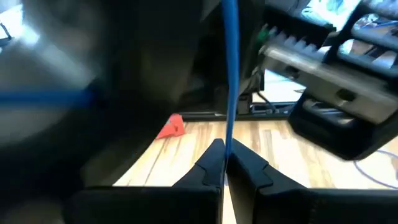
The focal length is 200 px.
Prompt: What is the depth value of the spot at pixel 275,104? (Unit: millimeters) Return JSON.
Response: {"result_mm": 615}

Prompt: Find the distance between the spot at pixel 38,83 and the camera. (Unit: millimeters) Return JSON.
Response: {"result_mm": 54}

Prompt: How far into the scene is the spot at pixel 156,94, counting from the camera? (Unit: millimeters) Return JSON.
Response: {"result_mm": 66}

Prompt: distance camera the spot at pixel 357,111
(Unit: millimeters) Return JSON.
Response: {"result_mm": 75}

Prompt: For the spot at pixel 159,172 and the spot at pixel 314,211, whose distance to the camera is larger? Return JSON.
Response: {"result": "spot at pixel 159,172"}

